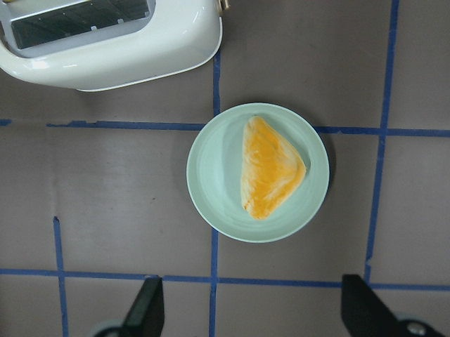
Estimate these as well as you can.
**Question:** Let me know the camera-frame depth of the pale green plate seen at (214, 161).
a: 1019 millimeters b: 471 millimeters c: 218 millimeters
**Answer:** b

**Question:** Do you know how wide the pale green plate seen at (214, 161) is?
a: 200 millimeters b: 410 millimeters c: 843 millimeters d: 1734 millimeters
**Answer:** a

